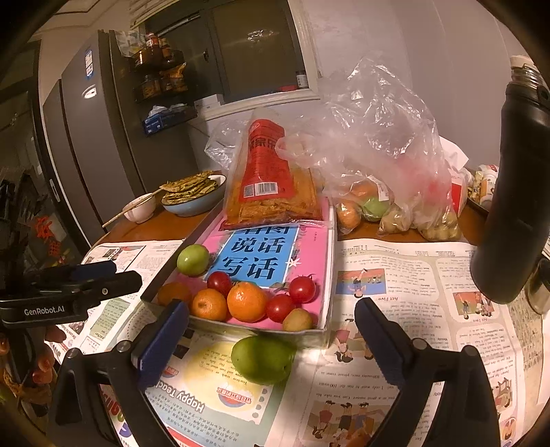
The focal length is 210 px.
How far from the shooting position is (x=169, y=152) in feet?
3.519

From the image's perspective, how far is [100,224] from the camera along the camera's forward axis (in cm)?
103.2

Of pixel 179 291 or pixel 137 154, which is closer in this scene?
pixel 179 291

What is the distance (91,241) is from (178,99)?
123.5 centimetres

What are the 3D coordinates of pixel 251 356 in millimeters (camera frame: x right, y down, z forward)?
(-17, 92, 149)

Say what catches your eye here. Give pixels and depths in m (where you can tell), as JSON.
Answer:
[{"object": "tall black flask", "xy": [515, 193]}, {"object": "green mango-like fruit", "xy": [263, 359], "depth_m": 0.146}]

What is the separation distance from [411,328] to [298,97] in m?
1.300

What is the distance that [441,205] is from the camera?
0.225 metres

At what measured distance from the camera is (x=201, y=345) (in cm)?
20.3

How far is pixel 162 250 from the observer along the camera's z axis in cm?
38.2

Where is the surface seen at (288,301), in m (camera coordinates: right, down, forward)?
(0.015, 0.058, 0.194)

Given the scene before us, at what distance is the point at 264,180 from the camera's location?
337 millimetres

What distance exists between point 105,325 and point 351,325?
0.348m

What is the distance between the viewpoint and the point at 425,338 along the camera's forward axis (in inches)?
5.98

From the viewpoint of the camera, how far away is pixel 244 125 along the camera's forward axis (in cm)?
48.4

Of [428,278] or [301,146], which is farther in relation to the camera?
[301,146]

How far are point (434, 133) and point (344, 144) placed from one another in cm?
13.6

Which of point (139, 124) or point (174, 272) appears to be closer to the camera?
point (174, 272)
